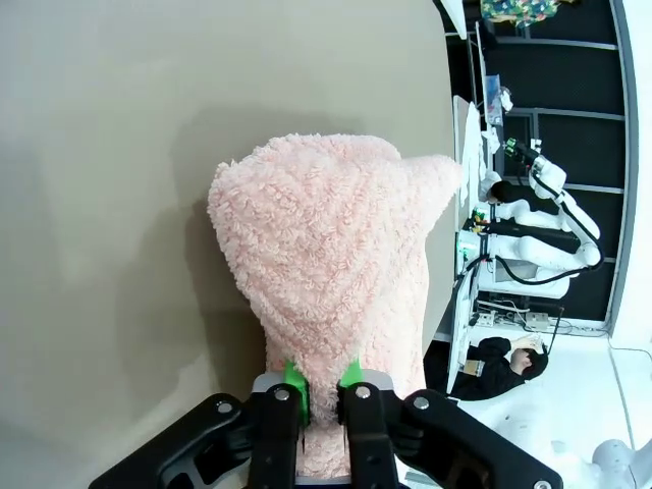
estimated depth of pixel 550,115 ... 345.8 centimeters.
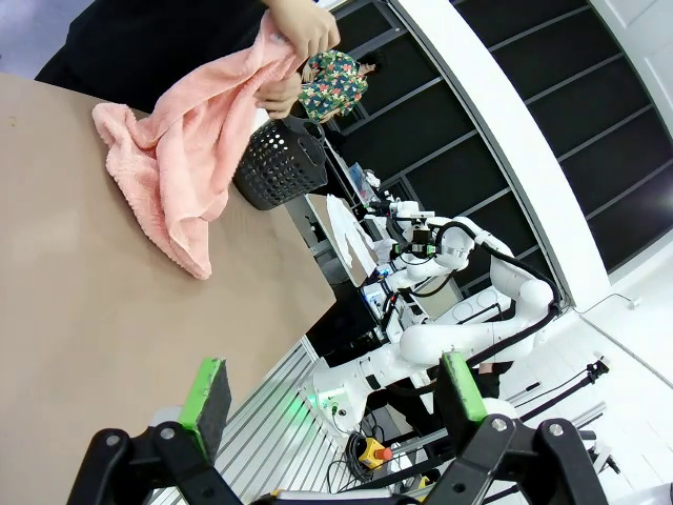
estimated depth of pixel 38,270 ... 33.1 centimeters.
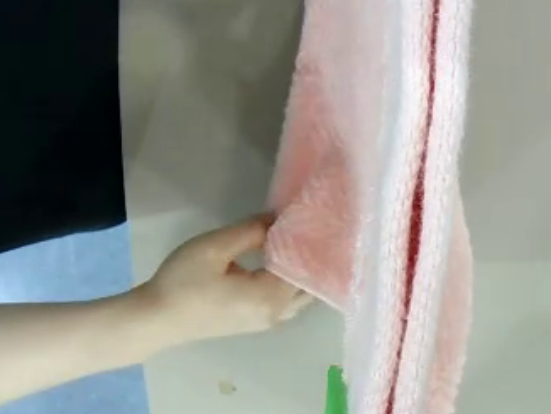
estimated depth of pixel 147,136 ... 59.6 centimeters.
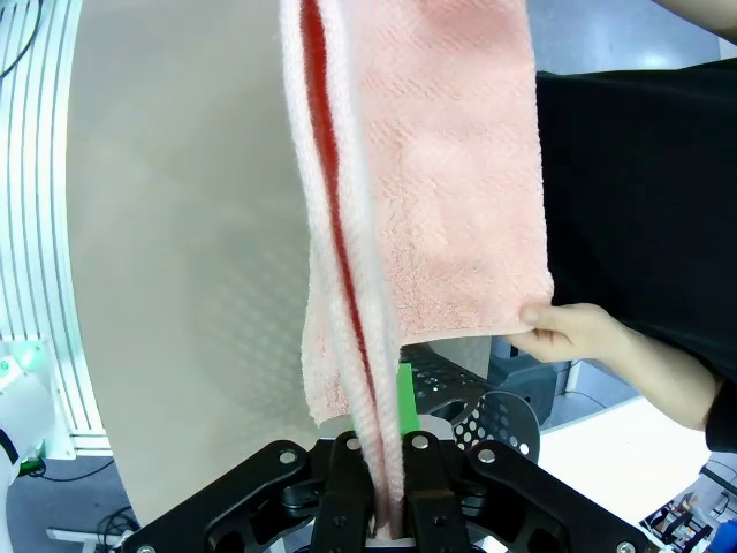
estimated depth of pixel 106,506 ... 140.5 centimeters.
